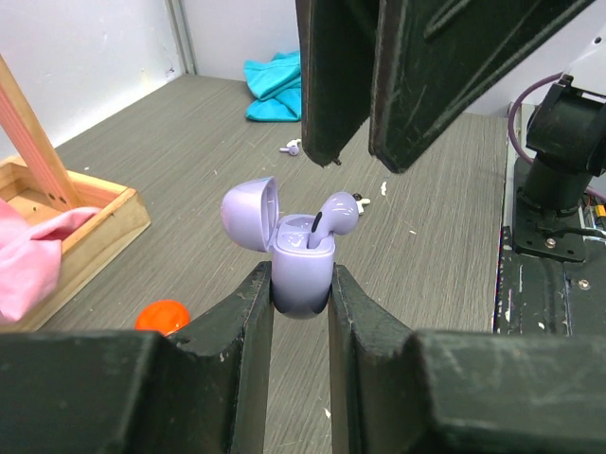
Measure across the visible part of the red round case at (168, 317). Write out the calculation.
True size ≈ 4.9 cm
Edges: (136, 317), (189, 317)
Apparent size = 189 - 136 = 53 px
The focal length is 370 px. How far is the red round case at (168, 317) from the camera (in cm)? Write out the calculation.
Depth = focal length * true size / apparent size = 370 * 4.9 / 53 = 34.2 cm
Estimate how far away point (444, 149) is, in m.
0.58
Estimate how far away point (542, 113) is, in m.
0.38
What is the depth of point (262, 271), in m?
0.13
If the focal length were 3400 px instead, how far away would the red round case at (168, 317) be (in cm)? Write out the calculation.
Depth = focal length * true size / apparent size = 3400 * 4.9 / 53 = 314.3 cm
